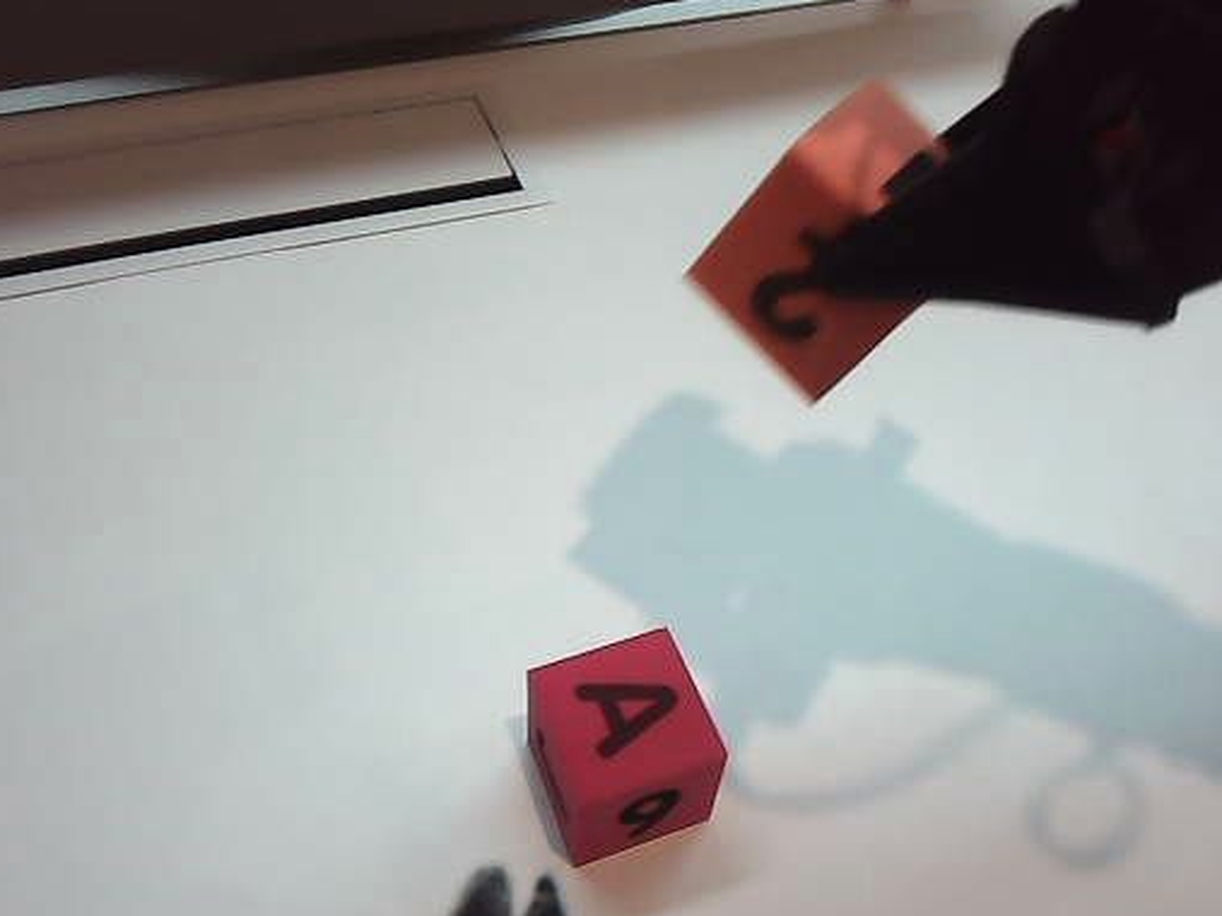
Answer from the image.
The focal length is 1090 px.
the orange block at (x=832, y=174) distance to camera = 25.9 cm.
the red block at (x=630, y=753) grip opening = 6.0 cm.
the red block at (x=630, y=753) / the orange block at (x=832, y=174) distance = 18.6 cm.
